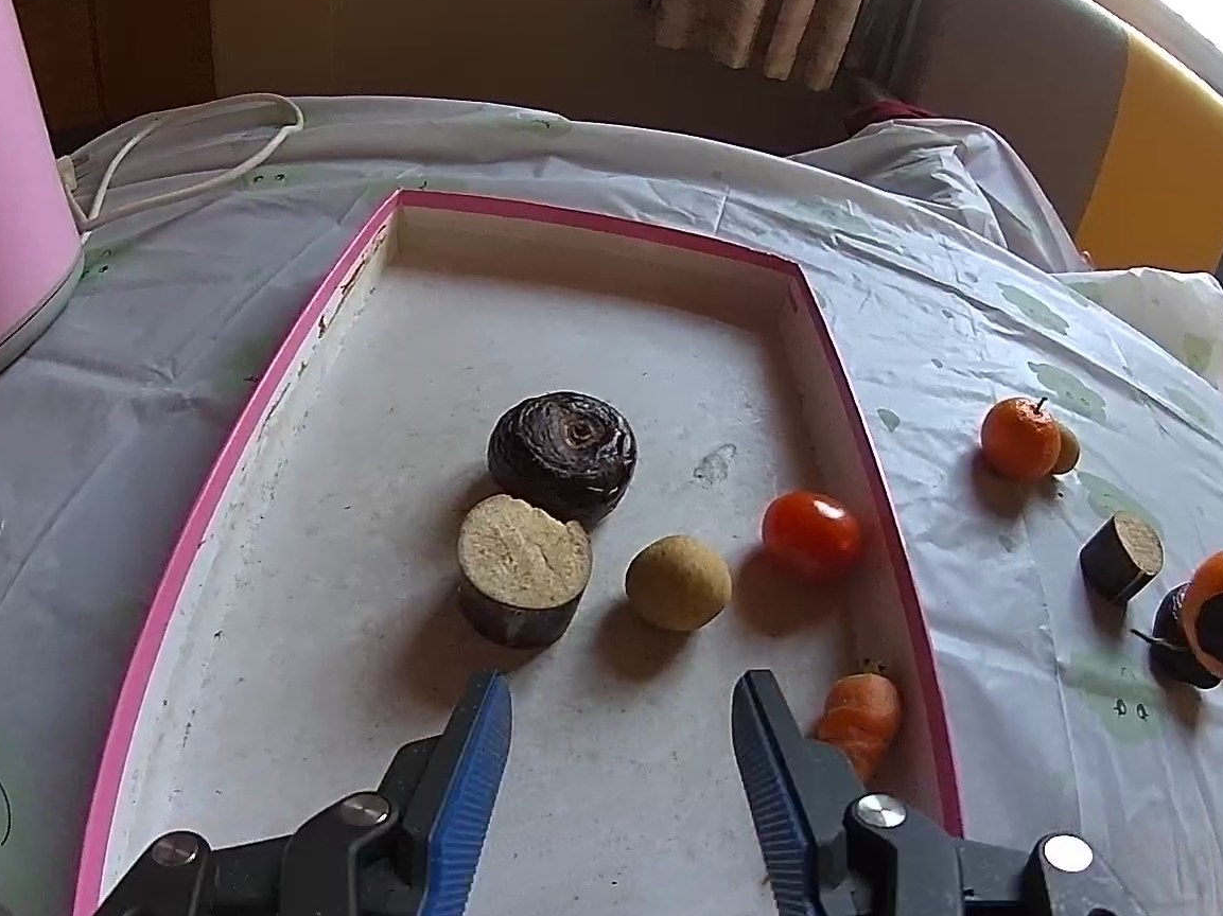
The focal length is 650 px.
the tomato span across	3.1 centimeters
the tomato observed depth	18.0 centimeters
